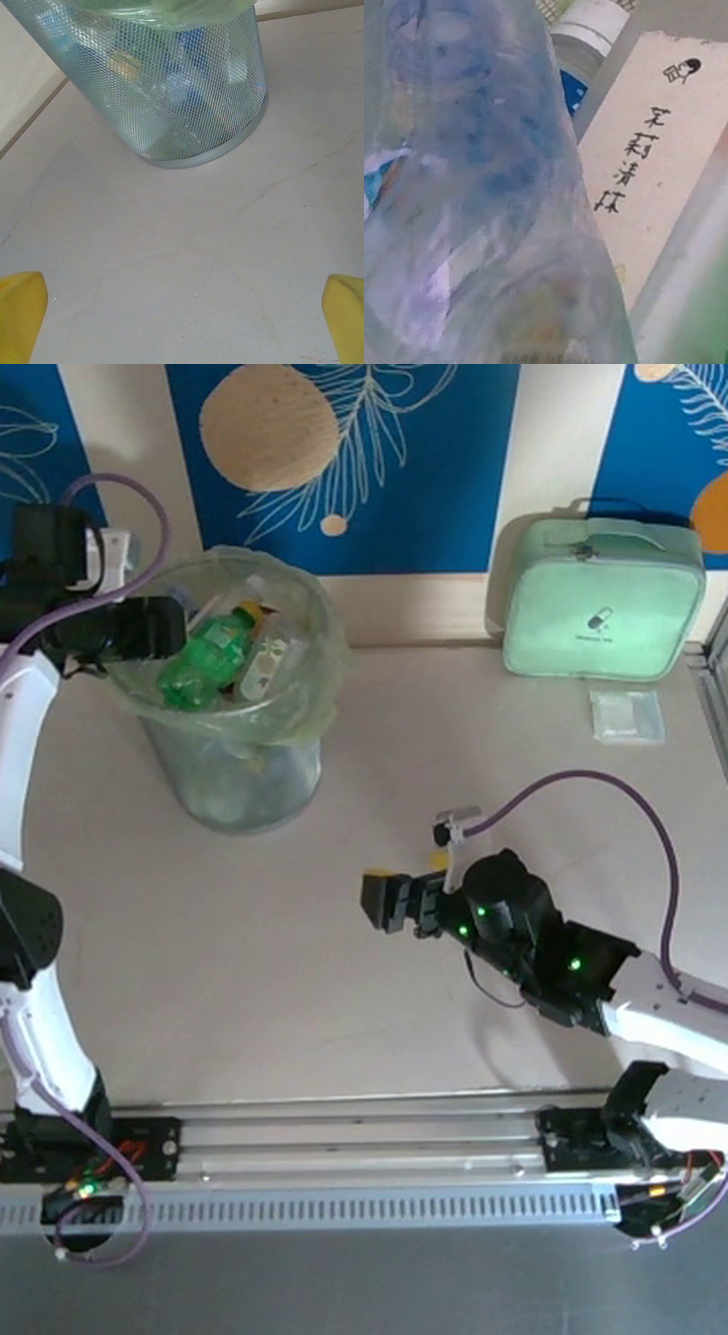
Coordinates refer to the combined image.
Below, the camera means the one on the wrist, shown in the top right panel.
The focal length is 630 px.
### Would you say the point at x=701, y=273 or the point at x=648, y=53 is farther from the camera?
point at x=648, y=53

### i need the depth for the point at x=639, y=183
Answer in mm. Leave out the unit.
143

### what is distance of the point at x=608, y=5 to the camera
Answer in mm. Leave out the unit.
218

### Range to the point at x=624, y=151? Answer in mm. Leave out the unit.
149

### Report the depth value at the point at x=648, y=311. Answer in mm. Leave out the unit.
128

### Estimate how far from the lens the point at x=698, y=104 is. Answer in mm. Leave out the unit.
148

